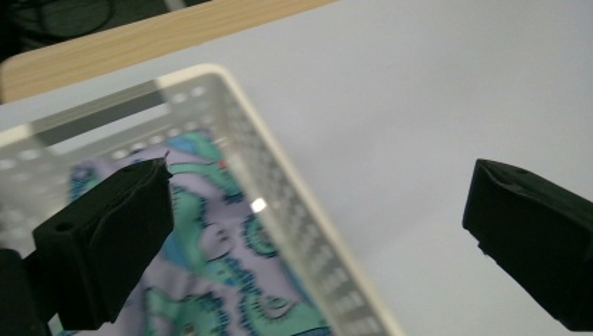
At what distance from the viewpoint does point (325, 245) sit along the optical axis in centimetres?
17.2

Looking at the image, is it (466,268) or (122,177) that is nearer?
(122,177)

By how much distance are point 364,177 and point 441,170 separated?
0.069 metres

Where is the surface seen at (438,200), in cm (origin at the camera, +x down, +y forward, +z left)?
(2.7, 25.0, -11.7)

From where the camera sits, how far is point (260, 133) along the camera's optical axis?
19.3cm

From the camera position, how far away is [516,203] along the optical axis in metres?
0.073

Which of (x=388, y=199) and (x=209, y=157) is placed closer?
(x=209, y=157)

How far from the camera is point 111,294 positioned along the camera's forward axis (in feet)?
0.215

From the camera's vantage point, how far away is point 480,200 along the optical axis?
8.4 cm

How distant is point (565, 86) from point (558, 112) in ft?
0.139

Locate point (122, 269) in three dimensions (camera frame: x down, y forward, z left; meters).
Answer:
(0.023, 0.069, 0.040)

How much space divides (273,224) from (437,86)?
221 mm

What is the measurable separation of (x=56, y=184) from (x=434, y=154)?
11.87 inches

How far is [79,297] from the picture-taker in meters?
0.060

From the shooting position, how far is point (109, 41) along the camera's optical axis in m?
0.350

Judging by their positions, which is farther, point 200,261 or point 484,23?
point 484,23

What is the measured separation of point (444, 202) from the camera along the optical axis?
24.9cm

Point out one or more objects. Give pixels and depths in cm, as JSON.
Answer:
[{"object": "crumpled cloth", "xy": [231, 259], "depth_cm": 18.2}]
